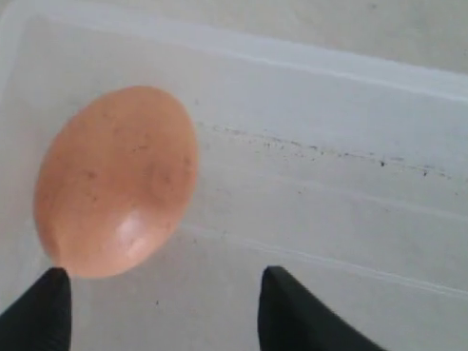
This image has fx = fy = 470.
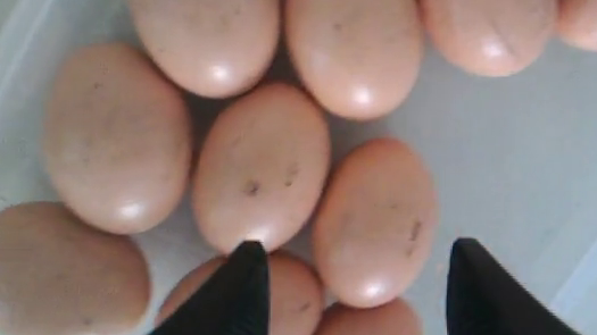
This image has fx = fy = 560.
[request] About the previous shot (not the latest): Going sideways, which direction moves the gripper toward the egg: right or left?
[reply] Left.
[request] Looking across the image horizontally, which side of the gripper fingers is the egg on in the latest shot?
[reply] Left.
